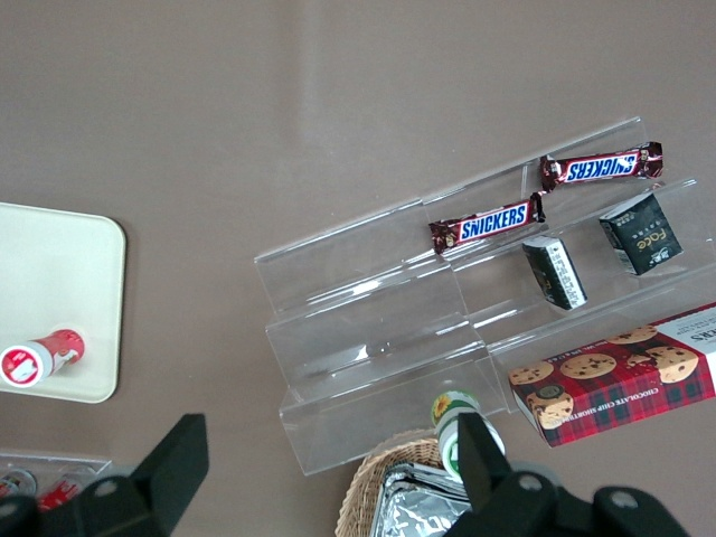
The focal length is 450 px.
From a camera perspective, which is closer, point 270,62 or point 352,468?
point 270,62

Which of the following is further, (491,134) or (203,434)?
(491,134)

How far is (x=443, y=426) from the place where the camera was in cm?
34.5

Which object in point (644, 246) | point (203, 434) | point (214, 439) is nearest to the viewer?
point (203, 434)

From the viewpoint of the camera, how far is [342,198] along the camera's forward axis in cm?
57.5

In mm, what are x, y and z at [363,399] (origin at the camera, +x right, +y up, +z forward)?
(-2, -167, 550)

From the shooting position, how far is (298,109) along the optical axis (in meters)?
0.564

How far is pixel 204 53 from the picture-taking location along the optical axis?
0.556m

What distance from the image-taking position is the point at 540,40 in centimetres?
55.3

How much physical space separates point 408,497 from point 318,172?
0.421 metres

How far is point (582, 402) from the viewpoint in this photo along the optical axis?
1.253ft

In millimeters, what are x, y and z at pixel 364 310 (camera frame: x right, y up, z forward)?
(-1, -59, 579)

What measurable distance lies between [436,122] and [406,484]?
1.488ft

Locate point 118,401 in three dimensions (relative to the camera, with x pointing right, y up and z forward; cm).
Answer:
(-33.9, -18.7, 61.4)

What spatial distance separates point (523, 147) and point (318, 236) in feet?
0.936

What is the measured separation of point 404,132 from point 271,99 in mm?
174

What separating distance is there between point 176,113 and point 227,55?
0.098 meters

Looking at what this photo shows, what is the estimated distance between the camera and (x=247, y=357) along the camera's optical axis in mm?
606

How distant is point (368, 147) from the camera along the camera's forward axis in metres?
0.569

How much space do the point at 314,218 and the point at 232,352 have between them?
0.215 m

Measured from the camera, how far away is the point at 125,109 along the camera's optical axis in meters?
0.567

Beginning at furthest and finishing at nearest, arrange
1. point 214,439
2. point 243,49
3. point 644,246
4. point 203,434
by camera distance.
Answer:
point 214,439
point 243,49
point 644,246
point 203,434

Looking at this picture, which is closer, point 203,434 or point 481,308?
point 203,434
